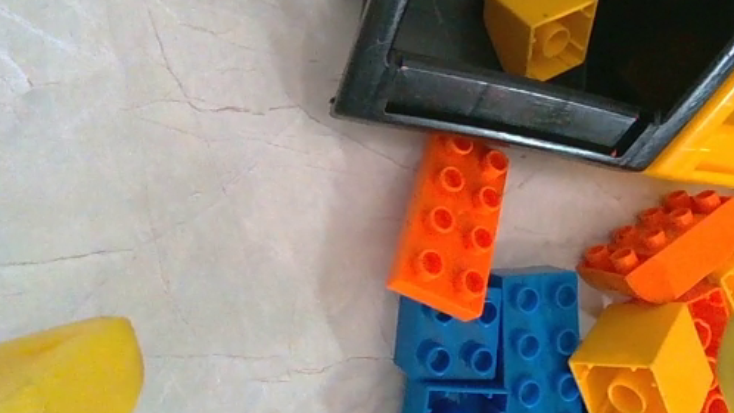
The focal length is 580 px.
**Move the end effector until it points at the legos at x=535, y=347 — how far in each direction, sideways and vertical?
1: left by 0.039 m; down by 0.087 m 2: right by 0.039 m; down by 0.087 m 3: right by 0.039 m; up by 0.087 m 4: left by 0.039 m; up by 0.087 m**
2

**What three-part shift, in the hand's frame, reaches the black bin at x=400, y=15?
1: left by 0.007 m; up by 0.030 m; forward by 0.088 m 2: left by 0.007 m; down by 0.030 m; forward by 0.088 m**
1

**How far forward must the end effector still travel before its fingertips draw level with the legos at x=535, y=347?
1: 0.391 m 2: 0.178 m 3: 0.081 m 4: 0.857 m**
3

